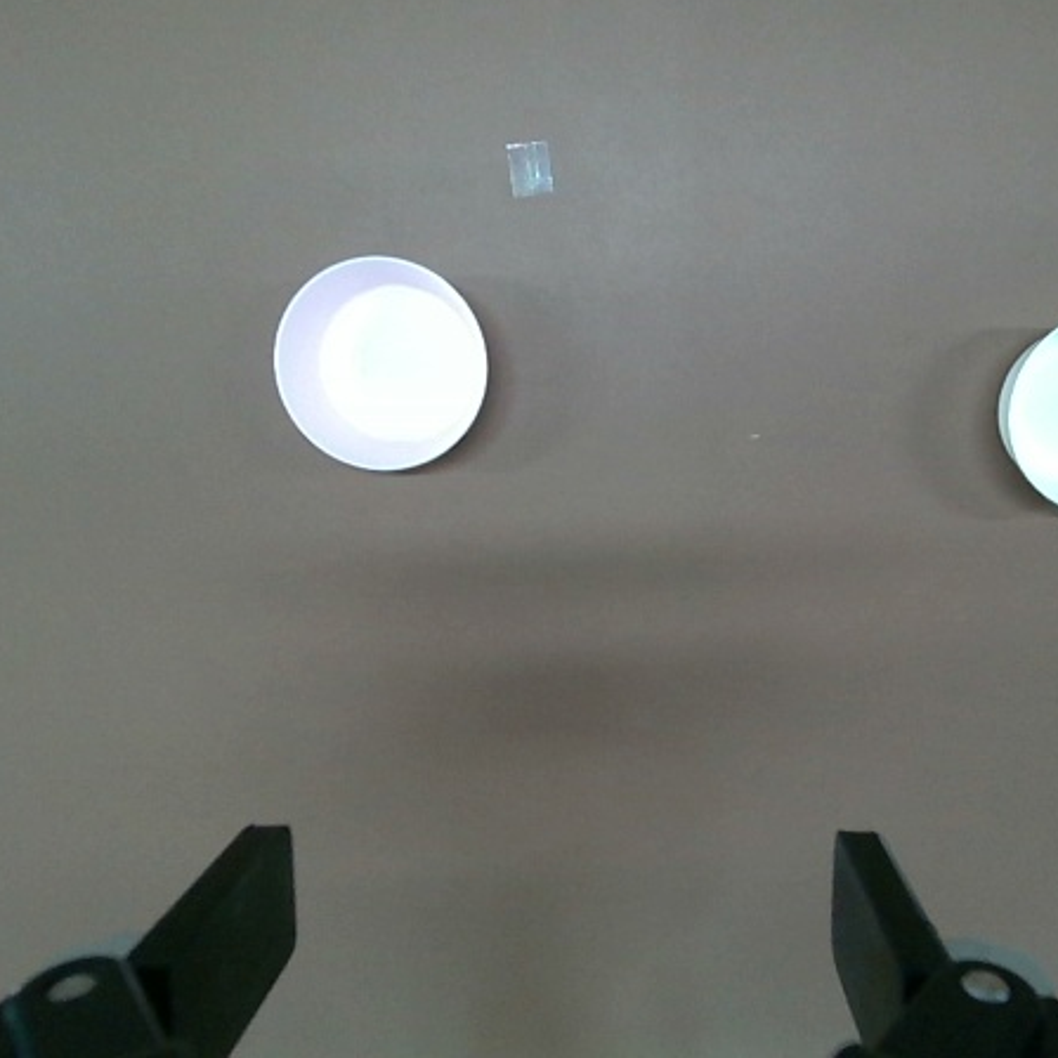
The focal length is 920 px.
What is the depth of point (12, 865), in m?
0.589
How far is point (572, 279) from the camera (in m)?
0.534
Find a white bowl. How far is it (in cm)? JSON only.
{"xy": [379, 355], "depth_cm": 54.1}
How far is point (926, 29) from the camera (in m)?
0.511
